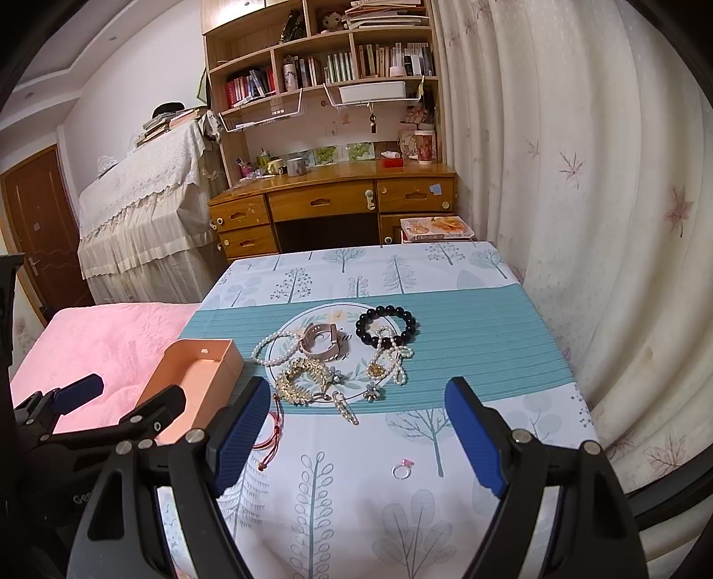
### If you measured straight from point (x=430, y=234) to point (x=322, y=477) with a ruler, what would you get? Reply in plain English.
82.4 cm or so.

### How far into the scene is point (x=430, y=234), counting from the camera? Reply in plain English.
Depth: 89.0 cm.

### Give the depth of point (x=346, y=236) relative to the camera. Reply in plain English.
The depth is 124.3 cm.

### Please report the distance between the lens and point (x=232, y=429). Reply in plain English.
That's 7.9 cm.

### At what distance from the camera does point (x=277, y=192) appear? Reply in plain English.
The depth is 111.8 cm.

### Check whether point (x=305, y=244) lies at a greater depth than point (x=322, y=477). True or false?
True

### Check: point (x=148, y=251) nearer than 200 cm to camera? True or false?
True

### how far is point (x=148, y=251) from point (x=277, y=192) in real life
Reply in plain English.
About 88.5 cm apart.

